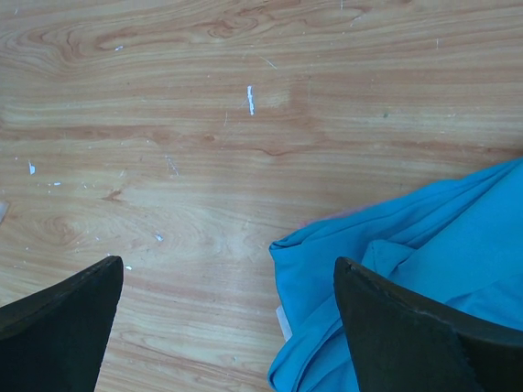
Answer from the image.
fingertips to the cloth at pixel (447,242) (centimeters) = 14.3
